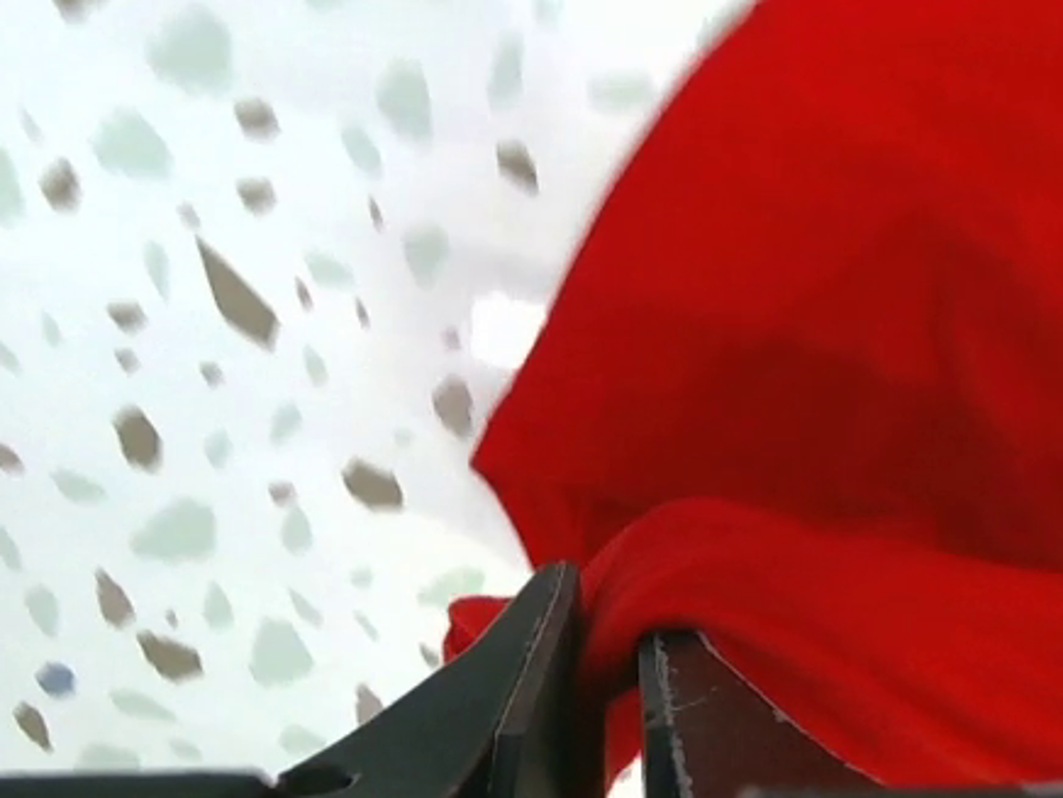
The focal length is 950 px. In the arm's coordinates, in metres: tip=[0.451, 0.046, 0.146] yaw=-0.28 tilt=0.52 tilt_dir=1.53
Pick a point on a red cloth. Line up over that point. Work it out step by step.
Red cloth: pixel (971, 379)
Going straight down, the gripper lands at: (680, 377)
Gap right in the image ≈ 0.075 m
Gap up in the image ≈ 0.004 m
Image right, in the arm's axes = (cos(yaw), sin(yaw)) = (cos(-0.28), sin(-0.28)) = (0.961, -0.276)
Image up, in the arm's axes = (-sin(yaw), cos(yaw)) = (0.276, 0.961)
Move = gap right · image right + gap up · image up = 0.075 · (0.961, -0.276) + 0.004 · (0.276, 0.961) = (0.073, -0.017) m
Goal = tip + move = (0.451, 0.046) + (0.073, -0.017) = (0.524, 0.029) m
Distance to move = √(0.073² + (-0.017)²) = 0.075 m
Already lined up (within 0.02 m)? 0.075 ≥ 0.02, so no
